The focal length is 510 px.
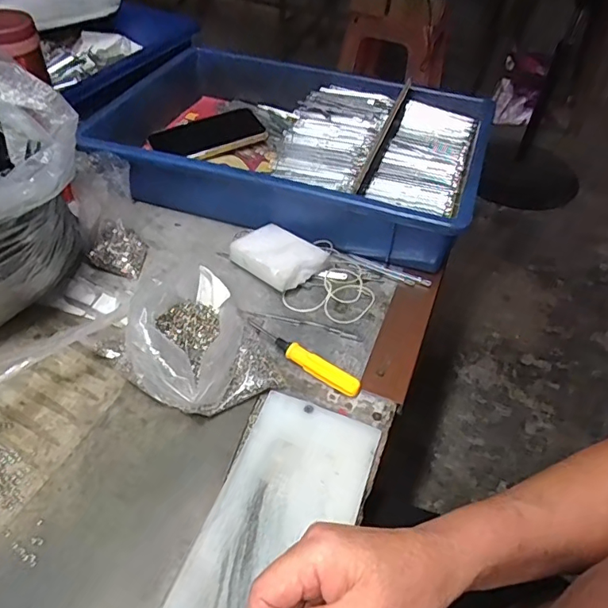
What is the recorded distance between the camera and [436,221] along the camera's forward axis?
0.461 metres

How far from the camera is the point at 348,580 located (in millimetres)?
245

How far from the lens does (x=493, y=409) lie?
44.55 inches

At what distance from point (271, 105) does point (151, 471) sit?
52.7 centimetres

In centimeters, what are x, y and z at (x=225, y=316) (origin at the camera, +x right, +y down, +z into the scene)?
(-6.8, 1.1, 44.6)

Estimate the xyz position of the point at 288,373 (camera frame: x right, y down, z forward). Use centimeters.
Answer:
(-1.3, 5.9, 43.4)

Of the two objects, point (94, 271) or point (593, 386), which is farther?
point (593, 386)

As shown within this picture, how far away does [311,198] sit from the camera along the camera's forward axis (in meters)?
0.494

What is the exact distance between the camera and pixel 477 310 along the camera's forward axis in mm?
1297

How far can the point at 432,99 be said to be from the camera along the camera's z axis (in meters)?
0.643

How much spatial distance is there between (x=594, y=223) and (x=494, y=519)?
1.352 metres

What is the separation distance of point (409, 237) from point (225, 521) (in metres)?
0.299

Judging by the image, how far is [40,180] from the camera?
341 mm

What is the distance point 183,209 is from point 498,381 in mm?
895

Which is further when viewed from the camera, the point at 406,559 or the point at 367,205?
the point at 367,205

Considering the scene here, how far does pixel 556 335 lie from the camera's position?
1279 mm

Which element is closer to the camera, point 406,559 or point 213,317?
point 406,559

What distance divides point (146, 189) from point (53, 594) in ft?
1.306

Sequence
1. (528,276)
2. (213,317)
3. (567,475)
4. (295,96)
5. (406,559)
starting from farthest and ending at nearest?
(528,276) → (295,96) → (213,317) → (567,475) → (406,559)

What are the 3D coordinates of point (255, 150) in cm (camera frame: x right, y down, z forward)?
(-6.2, -19.8, 66.0)

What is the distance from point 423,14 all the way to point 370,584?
1.554 m

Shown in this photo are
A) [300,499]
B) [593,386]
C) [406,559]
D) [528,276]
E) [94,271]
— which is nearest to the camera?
[406,559]

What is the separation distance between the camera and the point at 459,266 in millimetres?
1322
